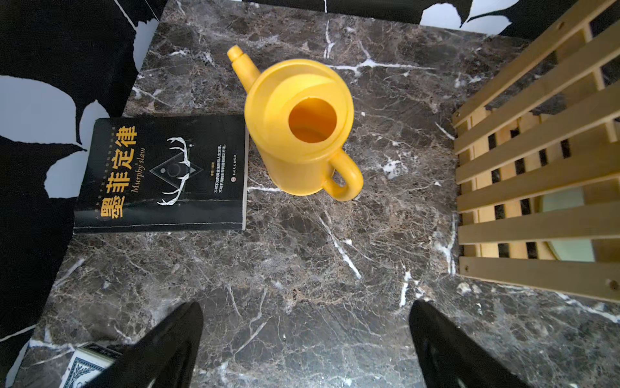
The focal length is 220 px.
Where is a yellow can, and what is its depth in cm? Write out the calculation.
Location: (300, 101)
Edges: (250, 134), (353, 106)
Size in the image = √((353 − 250)² + (134 − 106)²) = 107 px
Real size ≈ 9.0 cm
Distance = focal length × real size ÷ size in the image = 220 × 9.0 ÷ 107 = 18.5 cm
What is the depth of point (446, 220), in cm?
27.9
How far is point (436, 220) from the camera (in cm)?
27.9
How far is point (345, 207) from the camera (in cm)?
28.3
